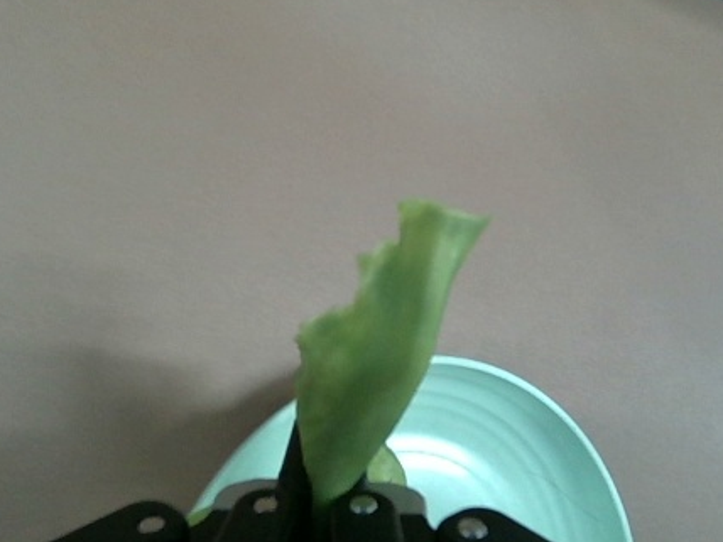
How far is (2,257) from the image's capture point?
0.220 metres

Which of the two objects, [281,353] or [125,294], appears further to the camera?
[281,353]

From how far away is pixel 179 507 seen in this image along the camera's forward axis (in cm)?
23.6

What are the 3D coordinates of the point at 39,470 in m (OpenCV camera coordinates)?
(-0.105, 0.065, 0.219)

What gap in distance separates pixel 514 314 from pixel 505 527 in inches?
7.70

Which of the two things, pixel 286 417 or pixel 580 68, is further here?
pixel 580 68

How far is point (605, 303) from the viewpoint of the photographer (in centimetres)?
32.5

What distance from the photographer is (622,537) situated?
0.876 ft

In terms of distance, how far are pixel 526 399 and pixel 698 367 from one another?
0.430 feet

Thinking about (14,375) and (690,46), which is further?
(690,46)

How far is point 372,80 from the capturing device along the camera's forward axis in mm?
285

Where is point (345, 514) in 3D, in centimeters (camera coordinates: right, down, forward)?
(-0.3, 4.3, 12.0)

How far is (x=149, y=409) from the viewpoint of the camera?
0.235 meters

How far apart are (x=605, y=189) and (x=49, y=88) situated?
26.0cm

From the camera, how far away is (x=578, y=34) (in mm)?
338

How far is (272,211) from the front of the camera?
0.853ft

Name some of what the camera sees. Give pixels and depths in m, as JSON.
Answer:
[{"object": "mint plate", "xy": [543, 449], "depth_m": 0.274}, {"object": "leaf", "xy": [384, 331], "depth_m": 0.127}]

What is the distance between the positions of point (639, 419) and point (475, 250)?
0.123 metres
